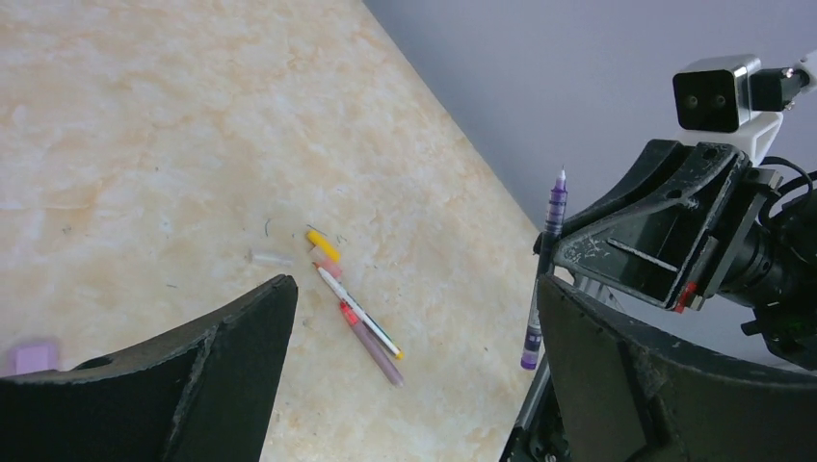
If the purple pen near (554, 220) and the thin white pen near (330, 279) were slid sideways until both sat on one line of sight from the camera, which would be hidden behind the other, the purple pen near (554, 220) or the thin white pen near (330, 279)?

the thin white pen

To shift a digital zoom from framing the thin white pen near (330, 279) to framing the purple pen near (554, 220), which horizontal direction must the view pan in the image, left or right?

right

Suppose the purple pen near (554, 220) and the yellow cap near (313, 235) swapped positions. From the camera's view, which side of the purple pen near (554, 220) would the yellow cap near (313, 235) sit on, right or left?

right

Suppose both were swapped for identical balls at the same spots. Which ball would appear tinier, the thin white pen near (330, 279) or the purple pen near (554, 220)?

the thin white pen

